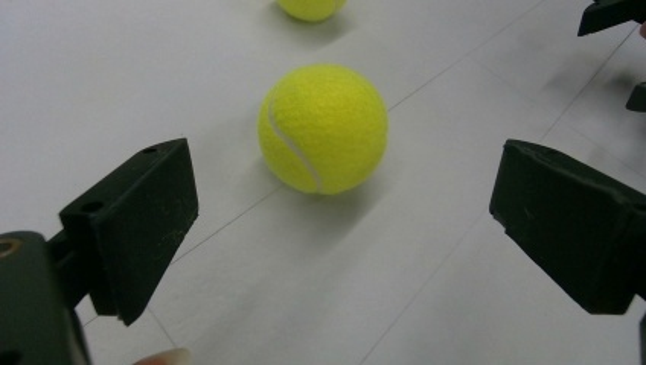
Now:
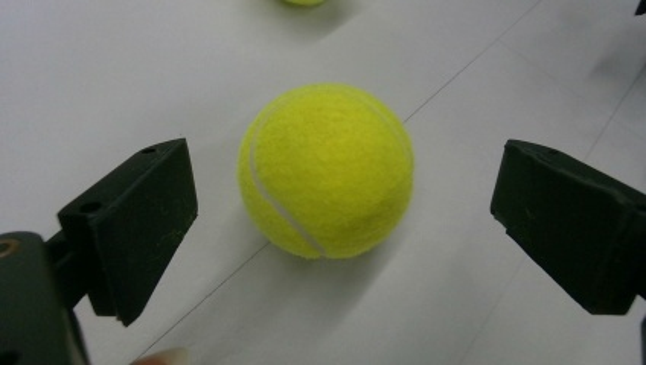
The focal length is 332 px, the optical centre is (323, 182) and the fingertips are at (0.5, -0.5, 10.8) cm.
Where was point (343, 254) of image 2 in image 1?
[333, 189]
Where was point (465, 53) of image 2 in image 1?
[440, 64]
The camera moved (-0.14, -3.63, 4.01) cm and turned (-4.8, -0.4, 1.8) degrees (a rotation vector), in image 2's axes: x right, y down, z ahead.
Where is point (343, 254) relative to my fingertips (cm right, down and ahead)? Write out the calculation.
Same point in image 1: (333, 189)
Lens distortion: small
With the camera's turn undone = (333, 189) rotated by (4.8, 0.4, -1.8) degrees = (335, 161)
Disparity in y = 161 - 254 = -93 px
Pixels from centre = 161 - 182 = -21 px
Depth = (focal length × move down - pixels from centre × move ahead) / disparity = (332 × (-3.63) - (-21) × 4.01) / (-93) = (-1205.16 - (-84.21)) / (-93) = -1120.95 / (-93) = 12.1 cm
Right of the camera = (x - centre x) × depth / focal length = (343 - 323) × 12.1 / 332 = 0.7 cm
Down from the camera = (y - centre y) × depth / focal length = (254 - 182) × 12.1 / 332 = 2.6 cm
Offset = (right, down, depth) - fingertips = (0.7, 2.6, 12.1) - (0.5, -0.5, 10.8) = (0.2, 3.1, 1.3) cm
If I closed now, would that point be between the fingertips? no
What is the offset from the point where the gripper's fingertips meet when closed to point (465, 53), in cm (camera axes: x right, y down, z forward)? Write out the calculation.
Same point in image 1: (440, 64)
Lens distortion: small
With the camera's turn undone = (440, 64) rotated by (4.8, 0.4, -1.8) degrees = (442, 27)
Disparity in y = 27 - 53 = -26 px
Pixels from centre = 27 - 182 = -155 px
Depth = (focal length × move down - pixels from centre × move ahead) / disparity = (332 × (-3.63) - (-155) × 4.01) / (-26) = (-1205.16 - (-621.55)) / (-26) = -583.61 / (-26) = 22.4 cm
Right of the camera ≈ 9.7 cm
Down from the camera ≈ -8.8 cm
Offset = (right, down, depth) - fingertips = (9.7, -8.8, 22.4) - (0.5, -0.5, 10.8) = (9.2, -8.3, 11.6) cm
If I closed now, would that point be between the fingertips? no
